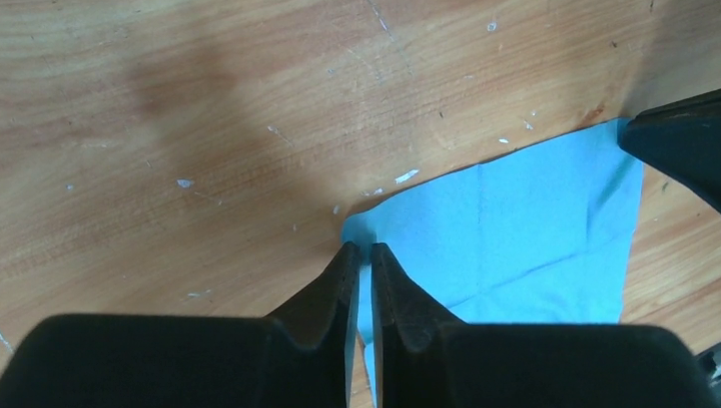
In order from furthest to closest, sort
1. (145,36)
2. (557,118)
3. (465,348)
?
(557,118) > (145,36) > (465,348)

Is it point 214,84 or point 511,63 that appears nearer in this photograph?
point 214,84

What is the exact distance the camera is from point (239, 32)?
0.364 feet

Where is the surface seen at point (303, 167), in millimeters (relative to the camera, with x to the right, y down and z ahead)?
(-17, -11, 134)

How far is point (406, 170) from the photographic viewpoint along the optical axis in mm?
146

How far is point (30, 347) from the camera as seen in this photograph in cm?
3.3

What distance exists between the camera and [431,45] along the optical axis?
5.06 inches

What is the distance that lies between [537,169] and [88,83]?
0.484ft

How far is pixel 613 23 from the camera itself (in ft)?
0.48

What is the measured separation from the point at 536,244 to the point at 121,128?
15.8 centimetres

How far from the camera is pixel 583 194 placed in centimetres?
17.8

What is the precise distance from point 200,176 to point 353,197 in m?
0.05

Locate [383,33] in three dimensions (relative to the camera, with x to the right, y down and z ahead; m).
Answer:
(0.006, -0.049, 0.123)

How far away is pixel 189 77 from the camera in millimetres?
112

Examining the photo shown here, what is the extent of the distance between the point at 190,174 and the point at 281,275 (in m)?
0.05

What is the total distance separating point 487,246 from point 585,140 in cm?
5.6

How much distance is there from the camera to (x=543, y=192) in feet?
0.56

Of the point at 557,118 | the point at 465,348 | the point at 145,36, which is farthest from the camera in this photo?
the point at 557,118

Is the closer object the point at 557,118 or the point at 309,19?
the point at 309,19

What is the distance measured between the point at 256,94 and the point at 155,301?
0.243ft

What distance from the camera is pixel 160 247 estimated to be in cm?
13.1

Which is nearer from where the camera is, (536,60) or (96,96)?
(96,96)

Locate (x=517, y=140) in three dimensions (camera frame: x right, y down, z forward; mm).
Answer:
(57, -23, 155)
